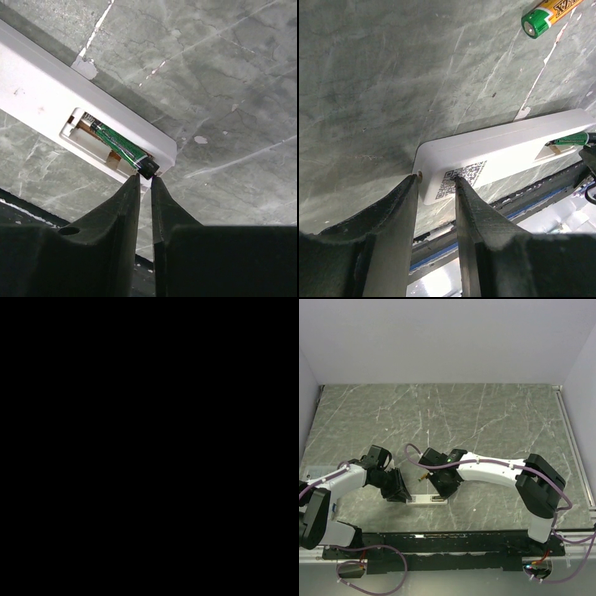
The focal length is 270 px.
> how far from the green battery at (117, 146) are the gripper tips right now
2.5 cm
